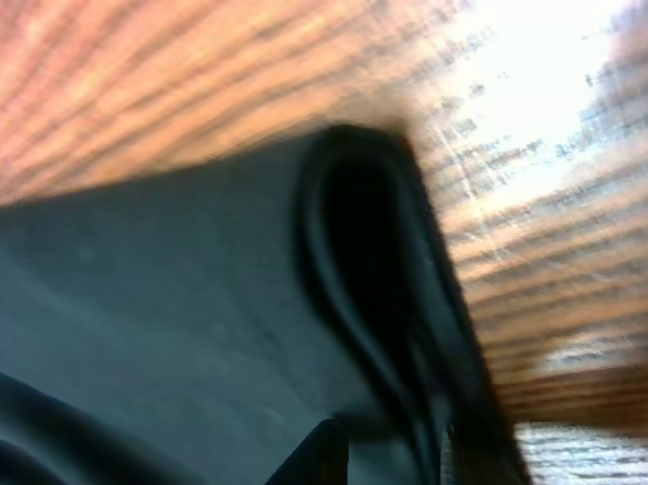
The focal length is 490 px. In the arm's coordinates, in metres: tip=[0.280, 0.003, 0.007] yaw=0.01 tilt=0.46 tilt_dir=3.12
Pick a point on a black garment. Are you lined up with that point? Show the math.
Black garment: pixel (181, 313)
Where the gripper would land: (416, 410)
Gap right in the image ≈ -0.066 m
Gap up in the image ≈ 0.008 m
Image right, in the arm's axes = (cos(yaw), sin(yaw)) = (cos(0.01), sin(0.01)) = (1.000, 0.010)
Image up, in the arm's axes = (-sin(yaw), cos(yaw)) = (-0.010, 1.000)
Move = gap right · image right + gap up · image up = -0.066 · (1.000, 0.010) + 0.008 · (-0.010, 1.000) = (-0.066, 0.007) m
Target = tip + move = (0.280, 0.003) + (-0.066, 0.007) = (0.214, 0.010) m
Distance to move = √((-0.066)² + 0.007²) = 0.066 m
Lined up (within 0.02 m)? 0.066 ≥ 0.02, so no
